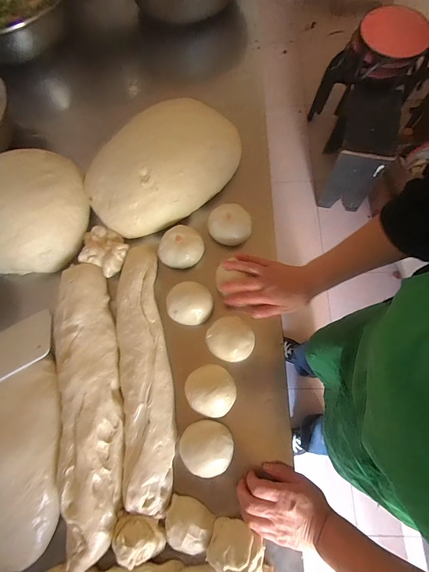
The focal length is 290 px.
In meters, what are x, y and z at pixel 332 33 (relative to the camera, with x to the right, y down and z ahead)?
(0.645, -1.388, 1.613)

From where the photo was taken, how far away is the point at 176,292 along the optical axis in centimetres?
51.5

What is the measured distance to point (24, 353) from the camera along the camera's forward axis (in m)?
0.49

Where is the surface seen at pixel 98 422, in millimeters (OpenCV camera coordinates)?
(-178, 209, 449)

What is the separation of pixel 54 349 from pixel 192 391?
0.25 m

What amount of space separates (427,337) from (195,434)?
1.132 feet

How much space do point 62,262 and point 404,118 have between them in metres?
1.79

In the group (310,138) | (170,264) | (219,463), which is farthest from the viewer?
(310,138)

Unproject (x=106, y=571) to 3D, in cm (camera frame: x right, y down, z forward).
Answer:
(-15.2, 40.2, 41.4)

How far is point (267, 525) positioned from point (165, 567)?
160mm

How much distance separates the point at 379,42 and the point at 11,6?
1.31 metres

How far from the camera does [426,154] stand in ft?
3.93

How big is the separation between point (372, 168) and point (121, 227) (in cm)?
107.0

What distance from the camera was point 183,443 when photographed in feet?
1.47

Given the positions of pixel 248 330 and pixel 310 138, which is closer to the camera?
pixel 248 330

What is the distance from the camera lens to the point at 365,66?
1.17 metres

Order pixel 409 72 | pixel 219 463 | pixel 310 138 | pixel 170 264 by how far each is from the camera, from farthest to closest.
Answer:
pixel 310 138 > pixel 409 72 > pixel 170 264 > pixel 219 463

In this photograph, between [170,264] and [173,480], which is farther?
[170,264]

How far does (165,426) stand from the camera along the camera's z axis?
45.2 cm

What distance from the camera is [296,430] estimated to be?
112.5cm

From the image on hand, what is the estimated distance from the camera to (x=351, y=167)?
1.19 meters

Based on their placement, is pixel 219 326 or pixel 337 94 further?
pixel 337 94

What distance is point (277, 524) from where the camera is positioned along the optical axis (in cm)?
40.5
